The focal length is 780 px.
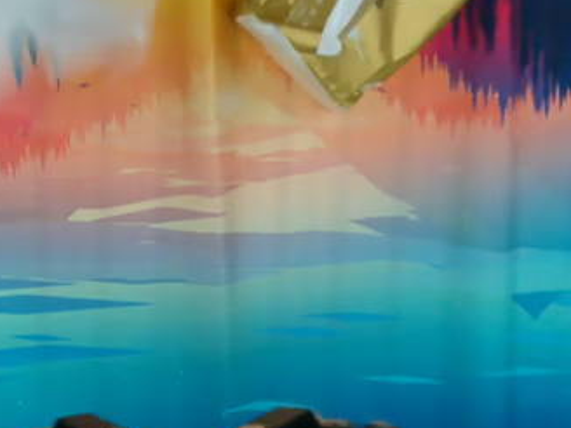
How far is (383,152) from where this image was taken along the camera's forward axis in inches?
20.82

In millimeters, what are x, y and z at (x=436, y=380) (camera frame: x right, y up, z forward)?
(104, -116, 567)

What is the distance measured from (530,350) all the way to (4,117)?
391 mm

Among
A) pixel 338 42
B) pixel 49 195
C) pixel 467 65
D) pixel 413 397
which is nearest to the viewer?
pixel 338 42

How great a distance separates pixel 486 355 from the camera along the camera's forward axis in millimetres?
570

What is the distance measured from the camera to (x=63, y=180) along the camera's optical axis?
1.621ft

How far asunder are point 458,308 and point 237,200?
17.2 centimetres

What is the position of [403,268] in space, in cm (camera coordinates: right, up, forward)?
(7.9, -3.7, 54.7)

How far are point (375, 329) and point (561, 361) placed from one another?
13.6 cm

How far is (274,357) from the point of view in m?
0.54

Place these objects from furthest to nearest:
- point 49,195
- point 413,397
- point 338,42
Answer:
point 413,397 > point 49,195 > point 338,42

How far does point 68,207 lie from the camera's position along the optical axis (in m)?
0.50

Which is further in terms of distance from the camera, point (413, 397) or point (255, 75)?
point (413, 397)

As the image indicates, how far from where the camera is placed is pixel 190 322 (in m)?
0.53

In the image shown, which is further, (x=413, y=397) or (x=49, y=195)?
(x=413, y=397)

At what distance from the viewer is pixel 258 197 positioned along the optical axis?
51.9 cm

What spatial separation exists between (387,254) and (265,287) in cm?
8.5

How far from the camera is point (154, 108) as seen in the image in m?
0.49

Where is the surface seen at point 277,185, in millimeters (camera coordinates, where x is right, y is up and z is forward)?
(-5, 19, 520)

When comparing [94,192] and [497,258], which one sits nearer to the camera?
[94,192]

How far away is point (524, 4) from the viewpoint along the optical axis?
0.53 metres

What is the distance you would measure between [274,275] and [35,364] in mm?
172

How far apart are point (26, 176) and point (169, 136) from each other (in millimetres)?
95
